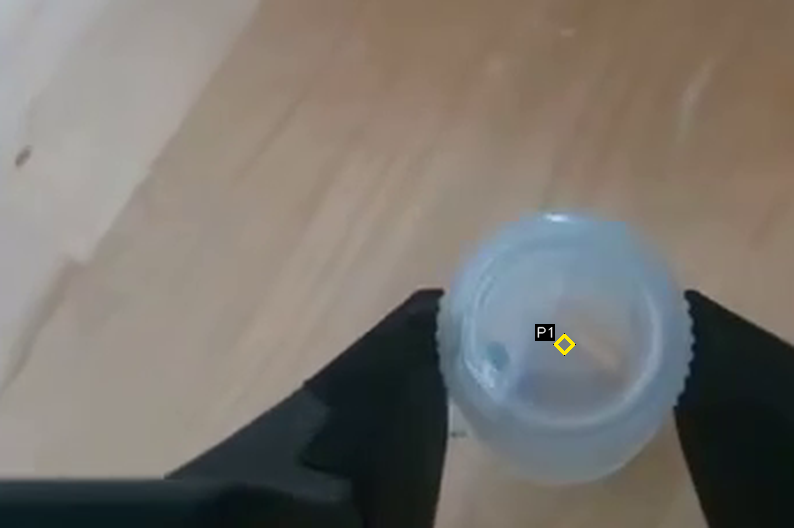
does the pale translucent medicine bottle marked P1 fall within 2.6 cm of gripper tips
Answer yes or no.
Yes
